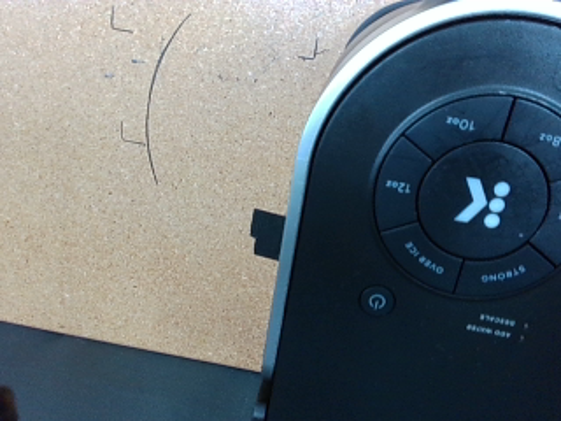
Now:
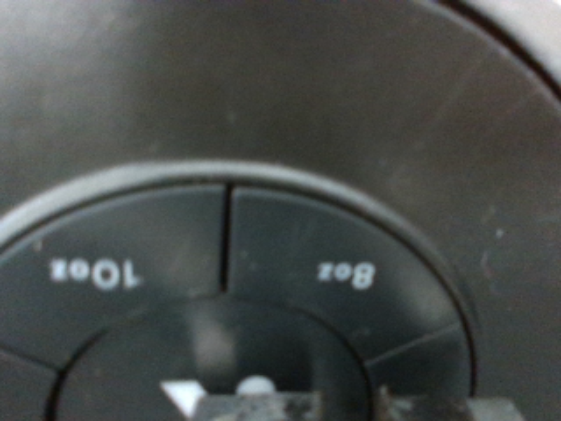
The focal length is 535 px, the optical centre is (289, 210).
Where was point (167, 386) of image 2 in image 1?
[468, 179]
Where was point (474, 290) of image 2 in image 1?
out of view
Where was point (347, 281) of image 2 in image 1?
[550, 142]
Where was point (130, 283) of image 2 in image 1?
[471, 129]
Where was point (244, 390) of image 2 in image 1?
[497, 188]
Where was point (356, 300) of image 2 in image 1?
[552, 151]
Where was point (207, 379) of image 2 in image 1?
[484, 179]
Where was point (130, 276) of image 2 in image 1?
[471, 126]
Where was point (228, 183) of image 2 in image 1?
[515, 96]
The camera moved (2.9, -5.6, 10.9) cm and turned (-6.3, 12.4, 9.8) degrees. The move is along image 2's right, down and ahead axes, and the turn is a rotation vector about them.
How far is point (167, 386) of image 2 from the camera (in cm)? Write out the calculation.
Same point in image 1: (468, 179)
Lens distortion: small
With the camera's turn undone = (468, 179) rotated by (6.3, -12.4, -9.8) degrees = (336, 103)
Shift in y = 103 − 386 = -283 px
Pixels from centre = 103 − 210 = -107 px
Depth = (focal length × move down − pixels from centre × move ahead) ÷ shift = (535 × (-5.6) − (-107) × 10.9) ÷ (-283) = (-2996 − (-1166.3)) ÷ (-283) = -1829.7 ÷ (-283) = 6.5 cm
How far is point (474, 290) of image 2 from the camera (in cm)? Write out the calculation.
Same point in image 1: out of view, so can't triangulate
Depth ≈ 6.3 cm
